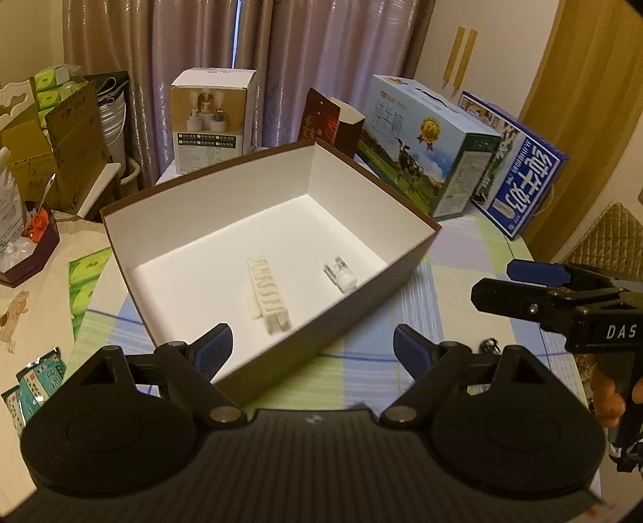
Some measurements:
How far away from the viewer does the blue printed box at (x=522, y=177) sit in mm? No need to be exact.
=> 502 millimeters
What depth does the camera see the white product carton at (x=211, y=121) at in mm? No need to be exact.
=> 455 millimeters
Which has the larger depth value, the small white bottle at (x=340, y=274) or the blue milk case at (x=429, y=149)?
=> the blue milk case
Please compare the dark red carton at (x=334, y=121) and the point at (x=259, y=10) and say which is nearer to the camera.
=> the dark red carton at (x=334, y=121)
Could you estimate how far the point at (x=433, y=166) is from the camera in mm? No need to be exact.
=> 487 millimeters
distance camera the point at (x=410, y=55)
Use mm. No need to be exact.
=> 1121 millimeters
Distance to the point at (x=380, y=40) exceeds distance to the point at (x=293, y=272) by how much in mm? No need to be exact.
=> 674 millimeters
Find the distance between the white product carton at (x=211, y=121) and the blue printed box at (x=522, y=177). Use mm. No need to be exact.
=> 616 millimeters
